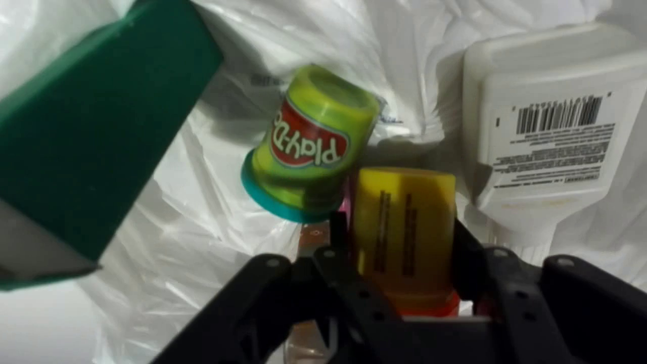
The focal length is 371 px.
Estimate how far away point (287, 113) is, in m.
0.147
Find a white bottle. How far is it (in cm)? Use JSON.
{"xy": [551, 136], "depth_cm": 14.3}
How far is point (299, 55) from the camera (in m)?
0.158
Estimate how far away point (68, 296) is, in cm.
34.5
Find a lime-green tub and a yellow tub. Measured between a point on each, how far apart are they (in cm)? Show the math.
Lime-green tub: pixel (316, 141), depth ≈ 14.4 cm
Yellow tub: pixel (404, 212), depth ≈ 13.9 cm
Difference in the image plane ≈ 4.3 cm
Depth difference = 14.4 - 13.9 = 0.5 cm
Total distance = √(difference in the image plane² + depth difference²) = √(4.3² + 0.5²) = 4.3 cm
